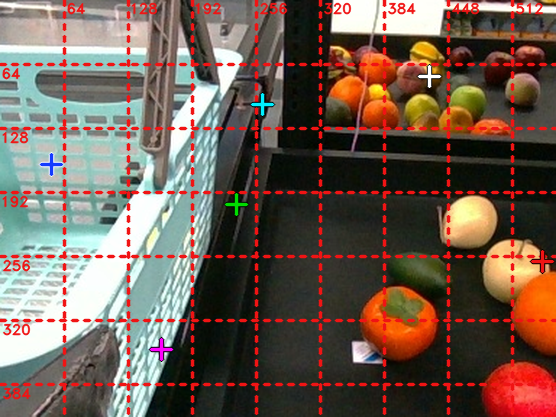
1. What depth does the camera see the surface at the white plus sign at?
144.2 cm
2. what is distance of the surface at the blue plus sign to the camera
56.1 cm
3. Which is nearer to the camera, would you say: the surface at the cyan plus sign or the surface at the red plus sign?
the surface at the red plus sign
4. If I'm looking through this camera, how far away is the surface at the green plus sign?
76.7 cm
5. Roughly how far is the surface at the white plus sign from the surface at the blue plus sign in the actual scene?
110.2 cm
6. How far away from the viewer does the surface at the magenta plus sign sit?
40.4 cm
